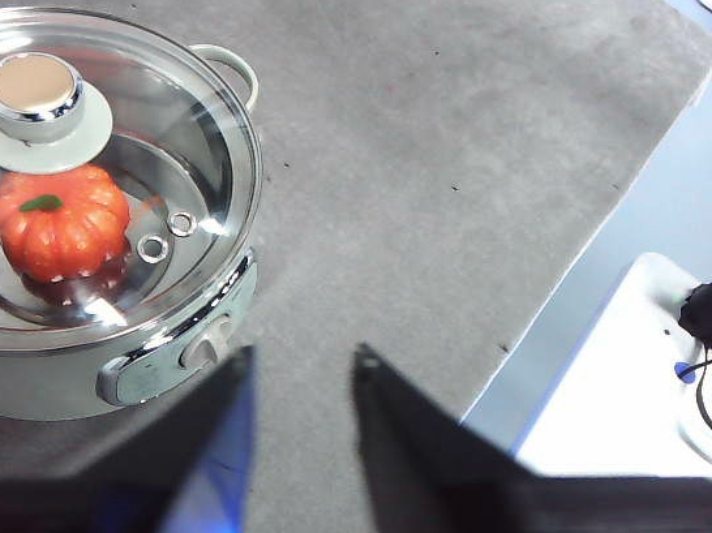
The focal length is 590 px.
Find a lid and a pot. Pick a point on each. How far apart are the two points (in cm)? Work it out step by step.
Lid: pixel (3, 99), depth ~ 28.9 cm
Pot: pixel (12, 347), depth ~ 29.2 cm
Gap across the image ~ 12.1 cm
Depth gap = 29.2 - 28.9 = 0.3 cm
Straight-line distance = sqrt(gap across the image**2 + depth gap**2) = sqrt(12.1**2 + 0.3**2) = 12.1 cm
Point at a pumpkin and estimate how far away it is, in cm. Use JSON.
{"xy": [58, 224], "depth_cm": 34.2}
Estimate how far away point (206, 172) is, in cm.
41.6
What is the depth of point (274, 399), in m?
0.437
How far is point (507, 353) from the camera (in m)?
0.489
